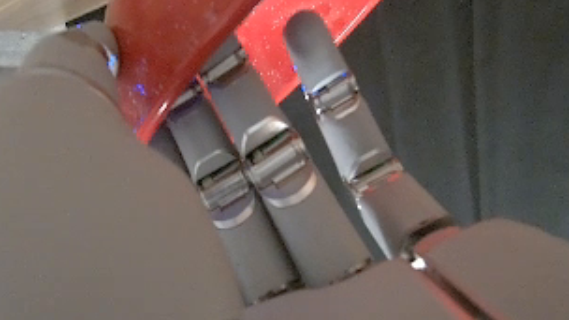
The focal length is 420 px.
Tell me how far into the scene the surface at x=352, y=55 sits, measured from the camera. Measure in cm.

It's 56.4 centimetres away.

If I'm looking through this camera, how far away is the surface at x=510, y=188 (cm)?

49.9 centimetres or so.

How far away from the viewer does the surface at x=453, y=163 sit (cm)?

52.5 centimetres, roughly.

